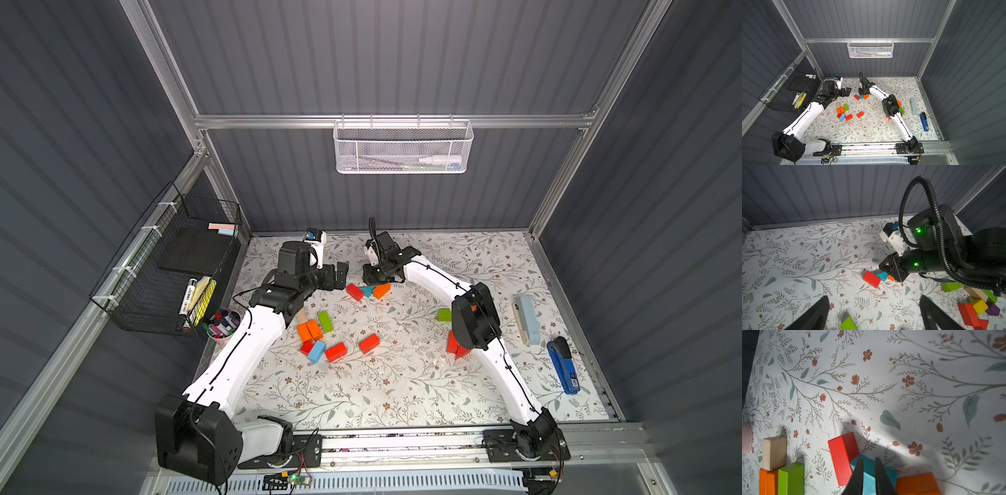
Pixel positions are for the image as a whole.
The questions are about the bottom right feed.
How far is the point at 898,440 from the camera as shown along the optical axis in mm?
123

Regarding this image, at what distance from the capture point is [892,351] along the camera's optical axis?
13.0cm

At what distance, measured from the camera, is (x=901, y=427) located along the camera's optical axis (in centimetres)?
12.2

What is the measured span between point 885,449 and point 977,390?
4.64 inches

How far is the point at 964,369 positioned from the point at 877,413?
0.108 metres

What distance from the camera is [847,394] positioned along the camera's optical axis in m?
0.156

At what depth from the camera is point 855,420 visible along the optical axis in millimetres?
149

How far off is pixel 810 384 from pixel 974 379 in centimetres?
25.2

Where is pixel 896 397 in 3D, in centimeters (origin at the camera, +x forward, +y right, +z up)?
(12.6, 3.6, 1.7)

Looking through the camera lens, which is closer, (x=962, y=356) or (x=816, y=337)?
(x=962, y=356)

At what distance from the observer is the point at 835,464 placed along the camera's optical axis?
12.5cm

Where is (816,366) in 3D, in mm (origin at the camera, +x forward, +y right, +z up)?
(187, -108, 84)

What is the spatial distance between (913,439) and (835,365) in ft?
0.554

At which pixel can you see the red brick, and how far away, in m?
[842,458], 0.121 m

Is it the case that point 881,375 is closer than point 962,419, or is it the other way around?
point 962,419

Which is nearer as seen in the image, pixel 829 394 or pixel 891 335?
pixel 891 335

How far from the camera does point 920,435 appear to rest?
0.373ft

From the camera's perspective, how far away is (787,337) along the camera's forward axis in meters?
0.229

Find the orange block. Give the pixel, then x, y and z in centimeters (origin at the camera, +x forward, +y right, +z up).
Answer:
[917,484], at (9.8, 5.1, -7.3)
